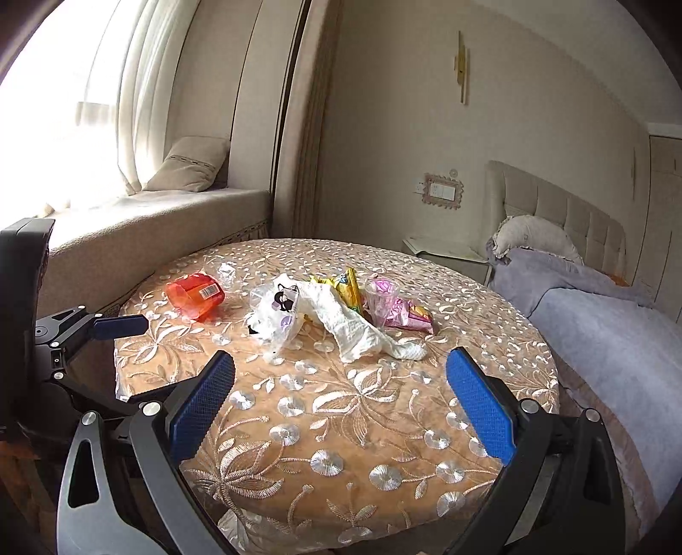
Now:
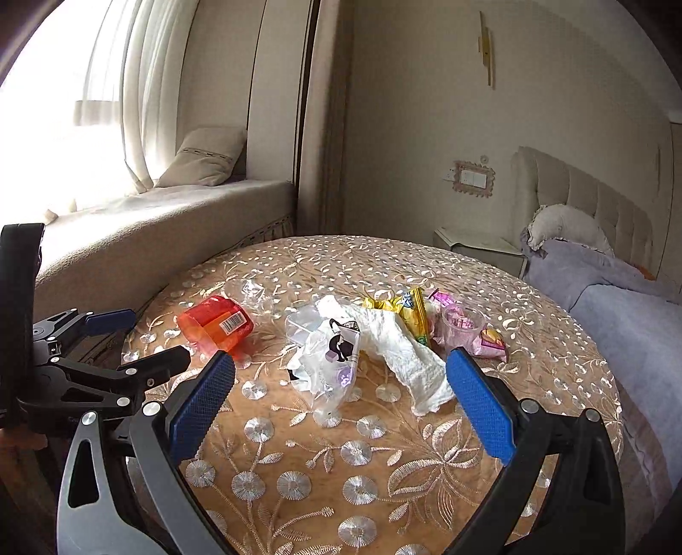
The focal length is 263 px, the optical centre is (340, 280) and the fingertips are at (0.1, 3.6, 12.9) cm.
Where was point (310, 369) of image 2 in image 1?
[261, 318]
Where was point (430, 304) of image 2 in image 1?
[367, 286]
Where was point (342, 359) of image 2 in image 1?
[283, 309]
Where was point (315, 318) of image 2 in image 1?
[270, 286]
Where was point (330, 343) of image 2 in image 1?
[275, 296]
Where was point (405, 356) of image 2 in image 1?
[333, 312]
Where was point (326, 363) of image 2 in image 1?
[272, 312]
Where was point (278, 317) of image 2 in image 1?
[245, 295]
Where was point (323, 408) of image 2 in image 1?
[270, 349]
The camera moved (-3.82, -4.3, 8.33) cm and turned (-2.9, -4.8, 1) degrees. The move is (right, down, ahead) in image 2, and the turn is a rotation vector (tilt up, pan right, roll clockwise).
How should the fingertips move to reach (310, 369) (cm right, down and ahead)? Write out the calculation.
Same point in image 1: (261, 318)
Lens distortion: small
Corrected for the turn = (261, 318) rotated by (2.9, 4.8, -1) degrees = (285, 305)
Parallax in y = 305 - 369 = -64 px
Pixels from centre = 305 - 280 = 25 px
Depth = (focal length · move down - pixels from centre · move ahead) / parallax = (263 · (-4.3) - 25 · 8.33) / (-64) = (-1130.9 - 208.25) / (-64) = -1339.15 / (-64) = 20.9 cm
Right of the camera ≈ -2.5 cm
Down from the camera ≈ 7.3 cm
From the fingertips = (right, down, depth) - fingertips = (-2.5, 7.3, 20.9) - (0.1, 3.6, 12.9) = (-2.6, 3.7, 8.0) cm
Would the fingertips close on that exact spot? no
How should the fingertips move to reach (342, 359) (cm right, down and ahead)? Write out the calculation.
Same point in image 1: (283, 309)
Lens distortion: small
Corrected for the turn = (283, 309) rotated by (2.9, 4.8, -1) degrees = (306, 296)
Parallax in y = 296 - 359 = -63 px
Pixels from centre = 296 - 280 = 16 px
Depth = (focal length · move down - pixels from centre · move ahead) / parallax = (263 · (-4.3) - 16 · 8.33) / (-63) = (-1130.9 - 133.28) / (-63) = -1264.18 / (-63) = 20.1 cm
Right of the camera ≈ 0.1 cm
Down from the camera ≈ 6.2 cm
From the fingertips = (right, down, depth) - fingertips = (0.1, 6.2, 20.1) - (0.1, 3.6, 12.9) = (0.0, 2.6, 7.2) cm
Would the fingertips close on that exact spot? no
